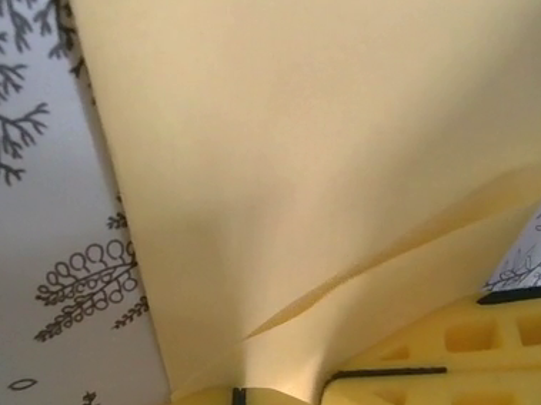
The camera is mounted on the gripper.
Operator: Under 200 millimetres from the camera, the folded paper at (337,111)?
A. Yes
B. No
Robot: A
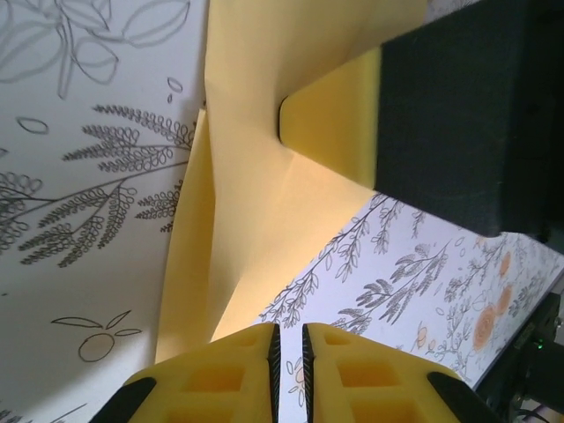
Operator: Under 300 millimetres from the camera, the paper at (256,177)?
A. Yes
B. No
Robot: A
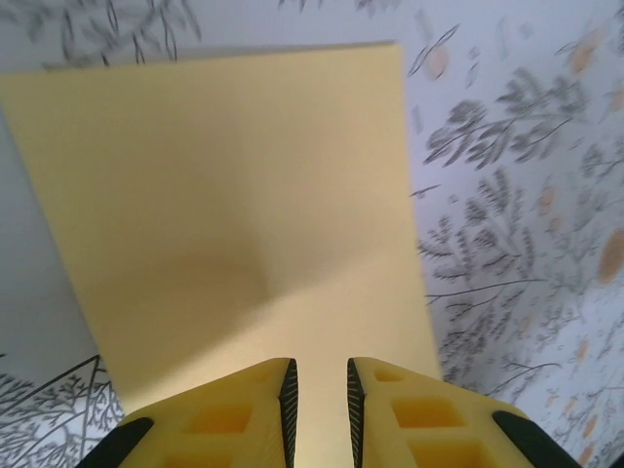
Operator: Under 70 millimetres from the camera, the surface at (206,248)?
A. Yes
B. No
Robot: B
